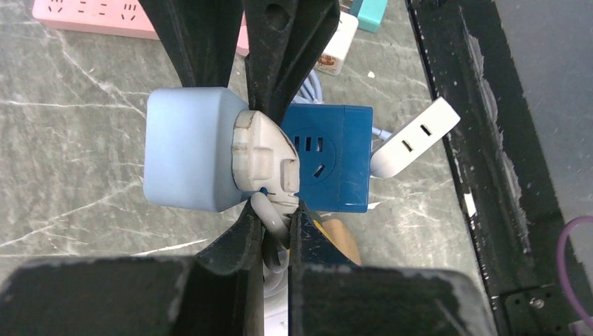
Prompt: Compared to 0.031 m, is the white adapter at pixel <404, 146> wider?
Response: no

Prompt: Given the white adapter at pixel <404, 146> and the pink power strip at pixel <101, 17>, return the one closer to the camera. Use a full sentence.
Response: Between the white adapter at pixel <404, 146> and the pink power strip at pixel <101, 17>, the one that comes first in depth is the white adapter.

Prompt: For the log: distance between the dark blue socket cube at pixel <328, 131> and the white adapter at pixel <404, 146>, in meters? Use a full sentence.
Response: The distance separating the dark blue socket cube at pixel <328, 131> and the white adapter at pixel <404, 146> is roughly 0.040 m.

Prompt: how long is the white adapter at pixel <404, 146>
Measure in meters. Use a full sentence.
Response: The object referred to as the white adapter at pixel <404, 146> is roughly 0.052 m long.

